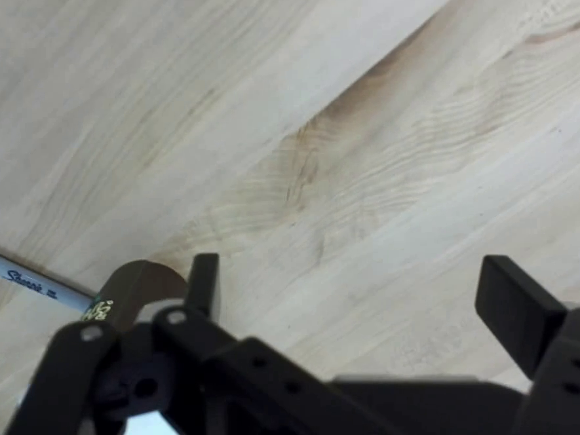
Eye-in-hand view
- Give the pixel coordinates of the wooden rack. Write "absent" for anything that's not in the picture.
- absent
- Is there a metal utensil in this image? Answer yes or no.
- No
- what depth is pixel [18, 388] at
A rough figure will do.
- Approx. 39 centimetres
- Distance of the marker from the lens? A rough figure will do. Write "absent" for anything that's not in the picture.
- Approx. 32 centimetres
